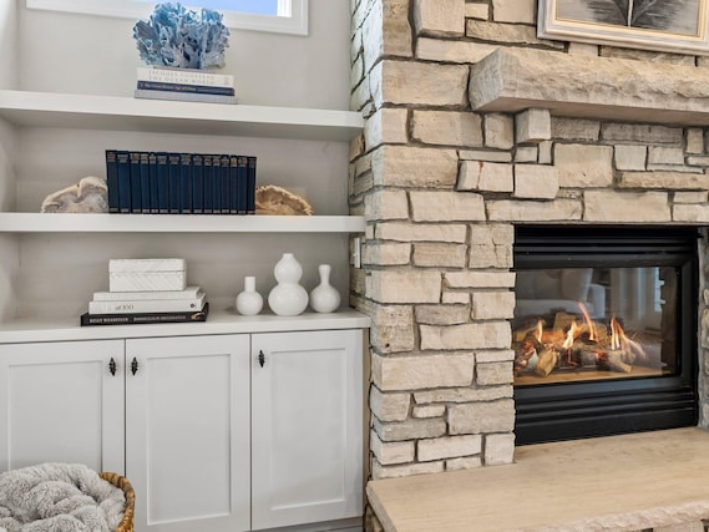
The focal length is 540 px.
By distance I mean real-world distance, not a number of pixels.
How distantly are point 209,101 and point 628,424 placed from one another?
81.3 inches

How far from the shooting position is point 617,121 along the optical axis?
2005mm

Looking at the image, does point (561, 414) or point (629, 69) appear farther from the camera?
point (561, 414)

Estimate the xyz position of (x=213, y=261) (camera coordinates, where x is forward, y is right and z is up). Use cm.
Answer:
(216, -56, 2)

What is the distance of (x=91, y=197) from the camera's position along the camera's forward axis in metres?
1.87

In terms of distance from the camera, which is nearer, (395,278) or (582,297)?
(395,278)

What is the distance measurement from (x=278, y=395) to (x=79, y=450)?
25.6 inches

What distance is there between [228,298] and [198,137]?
0.64m

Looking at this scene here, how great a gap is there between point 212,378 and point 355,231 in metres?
0.72

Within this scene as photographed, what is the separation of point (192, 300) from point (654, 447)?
1.80 metres

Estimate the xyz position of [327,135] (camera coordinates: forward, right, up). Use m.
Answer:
(2.15, -0.11, 0.52)

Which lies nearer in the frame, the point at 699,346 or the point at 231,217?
the point at 231,217

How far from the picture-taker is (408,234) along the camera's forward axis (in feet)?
5.97

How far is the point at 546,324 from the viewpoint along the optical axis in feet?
7.30

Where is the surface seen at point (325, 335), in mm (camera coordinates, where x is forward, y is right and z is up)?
(1919, -101, -246)

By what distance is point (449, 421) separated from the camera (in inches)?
74.4

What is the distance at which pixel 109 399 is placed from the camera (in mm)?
1750

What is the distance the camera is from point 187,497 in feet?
5.99

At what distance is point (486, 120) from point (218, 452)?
57.5 inches

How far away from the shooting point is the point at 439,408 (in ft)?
6.18

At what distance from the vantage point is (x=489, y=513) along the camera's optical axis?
160cm
